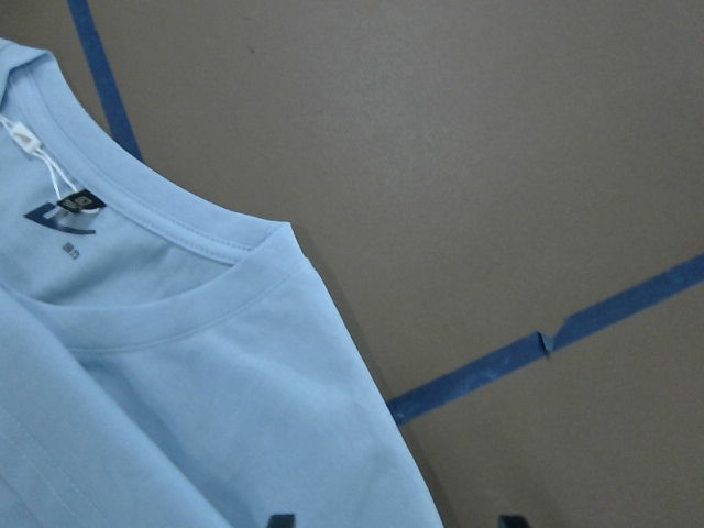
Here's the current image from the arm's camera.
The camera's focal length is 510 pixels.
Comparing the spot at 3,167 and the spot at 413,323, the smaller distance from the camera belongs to the spot at 413,323.
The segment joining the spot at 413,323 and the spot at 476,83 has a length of 12.0 cm.
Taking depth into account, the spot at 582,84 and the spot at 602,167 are 4.4 cm apart.
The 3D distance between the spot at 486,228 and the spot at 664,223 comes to 7.4 cm.
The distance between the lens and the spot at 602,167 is 22.3 cm.
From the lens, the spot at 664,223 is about 21.3 cm away.
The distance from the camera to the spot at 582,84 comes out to 23.6 cm.
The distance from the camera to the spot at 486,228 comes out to 21.7 cm.
